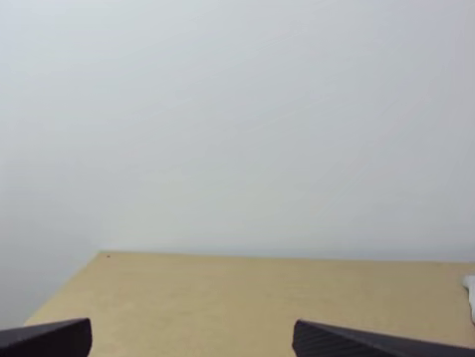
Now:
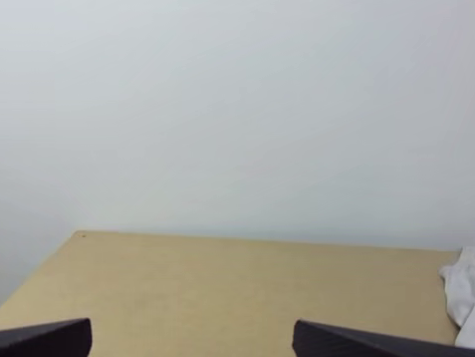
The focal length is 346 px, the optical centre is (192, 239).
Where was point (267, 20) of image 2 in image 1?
[283, 38]
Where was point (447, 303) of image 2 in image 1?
[472, 311]
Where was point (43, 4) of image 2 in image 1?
[63, 27]
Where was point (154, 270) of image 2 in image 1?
[179, 288]
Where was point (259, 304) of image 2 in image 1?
[285, 318]
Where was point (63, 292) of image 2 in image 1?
[87, 309]
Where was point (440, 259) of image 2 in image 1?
[463, 270]
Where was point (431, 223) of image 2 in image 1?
[452, 235]
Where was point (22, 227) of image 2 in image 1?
[46, 248]
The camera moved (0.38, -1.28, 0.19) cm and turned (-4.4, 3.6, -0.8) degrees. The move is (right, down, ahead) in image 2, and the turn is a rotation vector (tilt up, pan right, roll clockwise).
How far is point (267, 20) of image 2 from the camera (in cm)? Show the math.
In image 1: (283, 38)
Lens distortion: too large to triangulate
Depth ~ 45.3 cm
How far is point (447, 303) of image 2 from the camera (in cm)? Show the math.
In image 1: (472, 311)
Lens distortion: too large to triangulate
Depth ~ 36.6 cm
